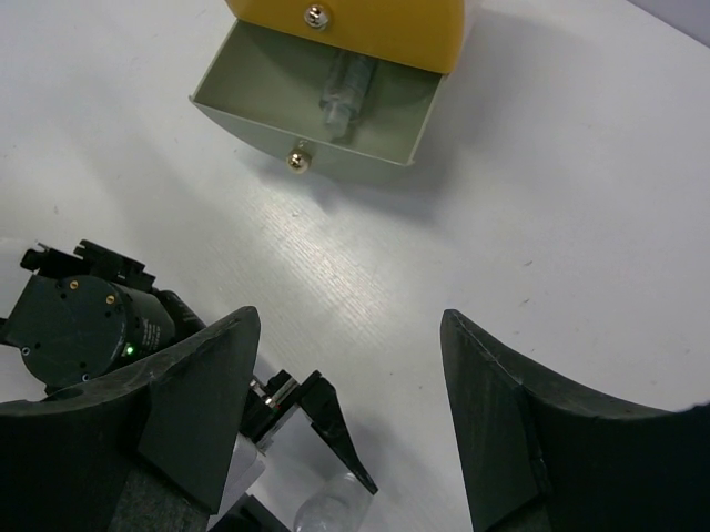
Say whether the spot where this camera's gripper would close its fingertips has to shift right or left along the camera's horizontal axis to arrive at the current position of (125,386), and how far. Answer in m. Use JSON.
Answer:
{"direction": "left", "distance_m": 0.039}

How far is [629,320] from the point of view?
0.378 metres

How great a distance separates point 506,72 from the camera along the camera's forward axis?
461mm

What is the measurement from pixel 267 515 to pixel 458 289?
241 mm

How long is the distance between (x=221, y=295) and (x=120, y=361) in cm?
23.0

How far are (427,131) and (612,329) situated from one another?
0.852 ft

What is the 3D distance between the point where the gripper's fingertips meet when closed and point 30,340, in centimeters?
17.3

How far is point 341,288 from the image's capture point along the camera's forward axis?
423mm

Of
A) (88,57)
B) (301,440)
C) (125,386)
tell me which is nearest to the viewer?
(125,386)

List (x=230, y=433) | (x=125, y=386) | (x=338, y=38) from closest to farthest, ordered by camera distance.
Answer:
(x=125, y=386) < (x=230, y=433) < (x=338, y=38)

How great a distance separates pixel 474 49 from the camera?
1.557 ft

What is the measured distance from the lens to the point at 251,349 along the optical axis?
0.465 ft

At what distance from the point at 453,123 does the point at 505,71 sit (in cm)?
8.3

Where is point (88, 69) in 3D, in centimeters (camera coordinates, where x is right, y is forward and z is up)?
(-35.2, 54.8, 24.7)

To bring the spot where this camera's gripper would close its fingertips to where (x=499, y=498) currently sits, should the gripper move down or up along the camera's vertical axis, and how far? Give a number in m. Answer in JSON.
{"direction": "down", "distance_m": 0.027}

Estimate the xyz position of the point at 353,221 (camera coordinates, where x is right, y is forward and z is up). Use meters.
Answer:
(-0.012, 0.440, 0.042)

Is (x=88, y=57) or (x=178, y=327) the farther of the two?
(x=88, y=57)

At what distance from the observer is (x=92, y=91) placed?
53.7 cm

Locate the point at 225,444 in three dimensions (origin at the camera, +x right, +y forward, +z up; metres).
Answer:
(-0.037, 0.116, -0.049)

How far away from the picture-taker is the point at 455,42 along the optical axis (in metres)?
0.330

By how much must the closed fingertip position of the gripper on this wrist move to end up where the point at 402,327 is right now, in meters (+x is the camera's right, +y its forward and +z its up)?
(0.040, 0.255, -0.041)

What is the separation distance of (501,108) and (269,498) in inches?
17.28

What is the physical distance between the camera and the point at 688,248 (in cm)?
38.7

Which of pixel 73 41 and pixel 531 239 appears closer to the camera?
pixel 531 239

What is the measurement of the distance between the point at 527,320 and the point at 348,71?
0.291 m

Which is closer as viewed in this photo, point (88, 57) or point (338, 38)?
point (338, 38)

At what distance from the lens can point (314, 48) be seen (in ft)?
1.459
